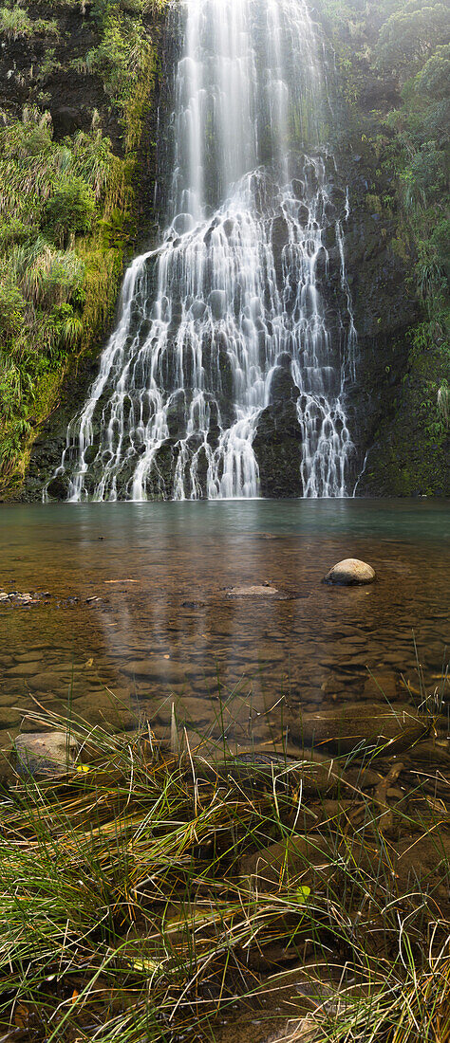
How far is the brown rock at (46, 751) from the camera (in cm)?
169.8
